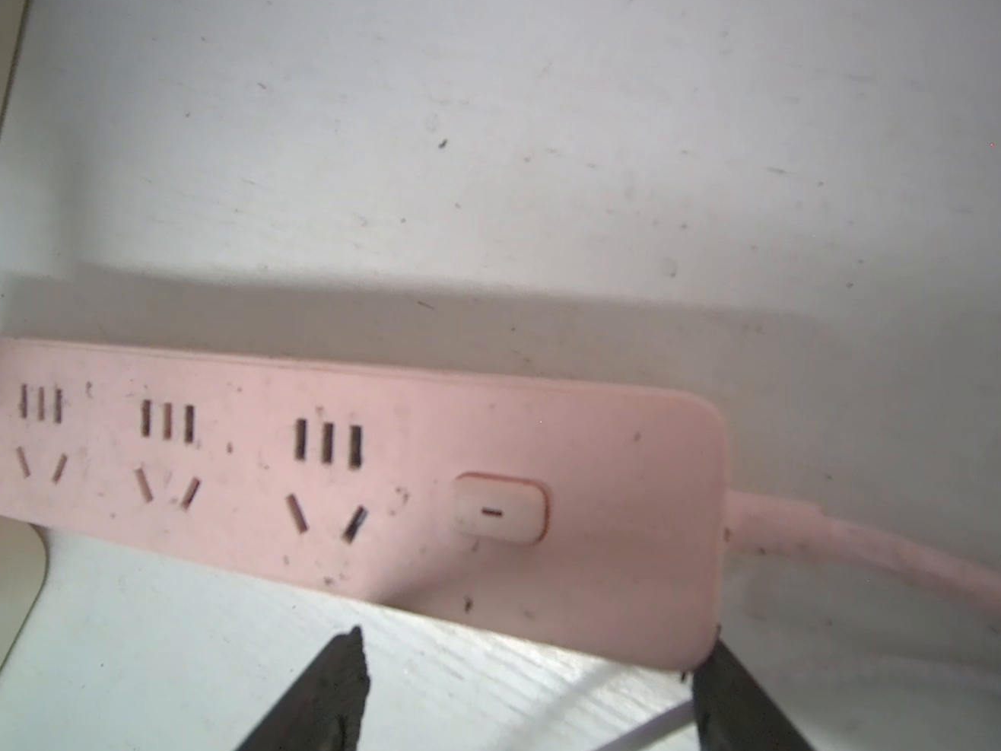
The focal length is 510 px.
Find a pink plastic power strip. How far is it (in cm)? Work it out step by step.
Location: (519, 506)
Opposite edges: (294, 584), (324, 363)
Apparent size = √((324 − 294)² + (584 − 363)²) = 223 px
True size ≈ 4.3 cm
Depth = focal length × true size / apparent size = 510 × 4.3 / 223 = 9.8 cm
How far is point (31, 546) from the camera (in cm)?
16.4
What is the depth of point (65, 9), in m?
0.156
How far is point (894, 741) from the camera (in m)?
0.099
